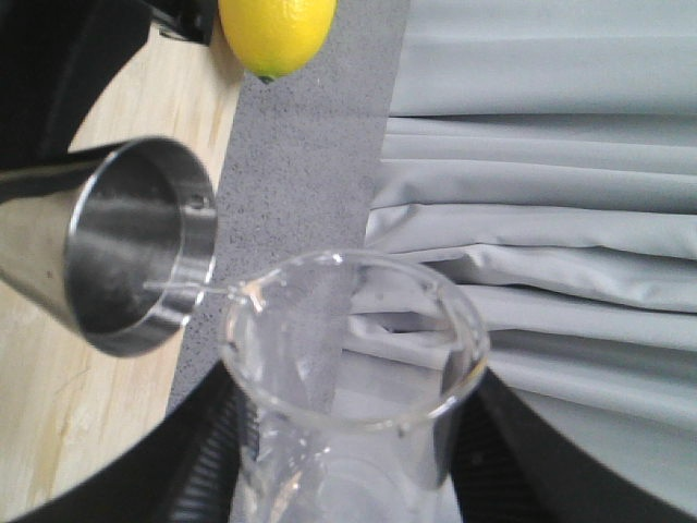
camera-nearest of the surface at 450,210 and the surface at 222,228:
the surface at 222,228
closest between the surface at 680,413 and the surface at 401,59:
the surface at 680,413
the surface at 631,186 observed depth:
54cm
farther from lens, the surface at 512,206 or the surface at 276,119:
the surface at 512,206
